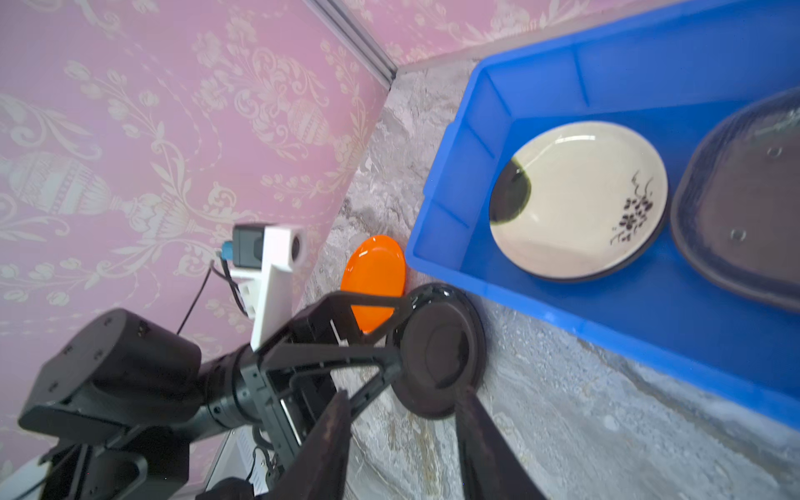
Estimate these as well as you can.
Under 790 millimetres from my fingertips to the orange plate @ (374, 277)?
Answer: yes
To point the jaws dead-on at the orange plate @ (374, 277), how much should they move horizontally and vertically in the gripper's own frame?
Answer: left: 46 millimetres; down: 164 millimetres
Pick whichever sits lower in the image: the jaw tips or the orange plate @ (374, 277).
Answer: the jaw tips
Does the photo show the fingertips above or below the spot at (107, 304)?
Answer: below
